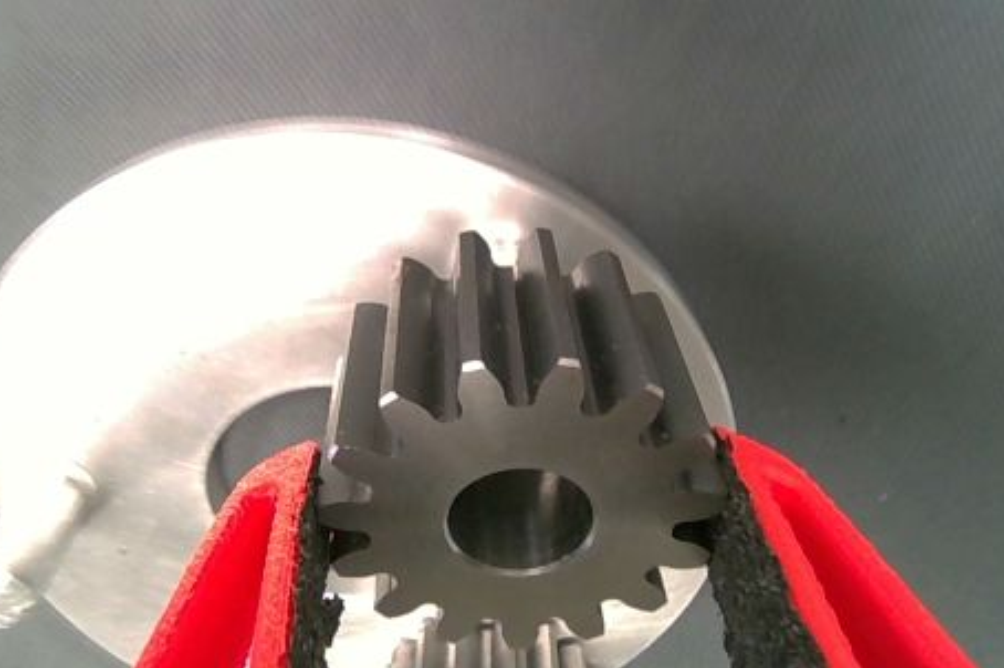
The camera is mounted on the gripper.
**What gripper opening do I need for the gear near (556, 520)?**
around 3.7 cm

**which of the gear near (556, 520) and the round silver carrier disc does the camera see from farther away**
the round silver carrier disc

